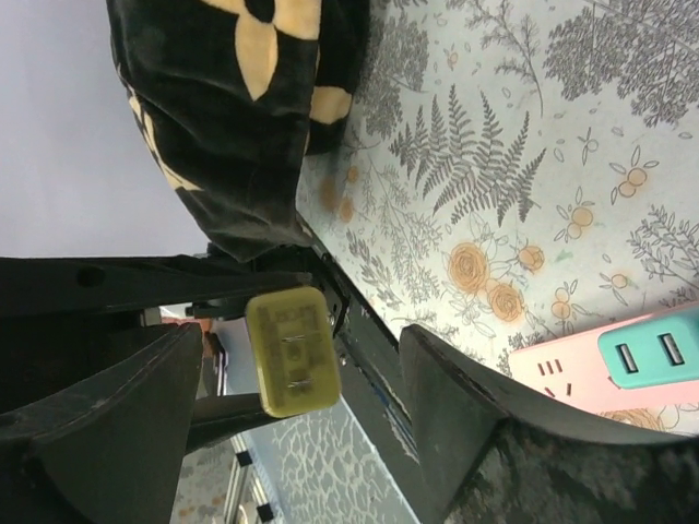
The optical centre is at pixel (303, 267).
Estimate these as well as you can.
Operator: With the camera at the origin and axes x forward, y left, z up, what are the coordinates of the yellow plug in cm?
Robot: (15.6, 0.6, -1.5)
Operator: camera frame is x forward, y left, z up. where is the pink power strip, in cm?
Robot: (27.7, -15.1, -5.8)
